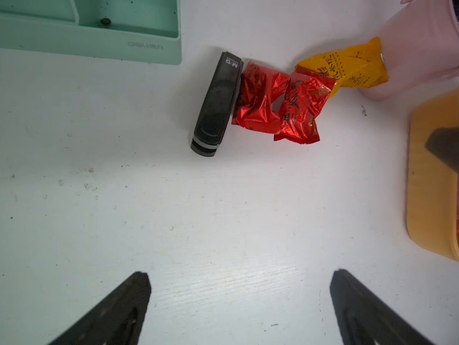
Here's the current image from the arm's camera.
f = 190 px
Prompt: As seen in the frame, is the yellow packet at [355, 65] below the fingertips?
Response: No.

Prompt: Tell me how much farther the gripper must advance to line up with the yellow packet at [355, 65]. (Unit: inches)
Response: I'd say 7.9 inches.

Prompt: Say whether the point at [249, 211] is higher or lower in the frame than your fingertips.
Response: The point at [249, 211] is higher in the frame.

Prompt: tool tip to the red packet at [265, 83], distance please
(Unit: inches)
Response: Looks like 7.0 inches.

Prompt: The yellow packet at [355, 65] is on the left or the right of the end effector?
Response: Right.

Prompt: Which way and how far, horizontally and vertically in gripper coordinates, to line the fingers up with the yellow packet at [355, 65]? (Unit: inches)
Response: Go 5.4 inches to the right and 3.5 inches up.

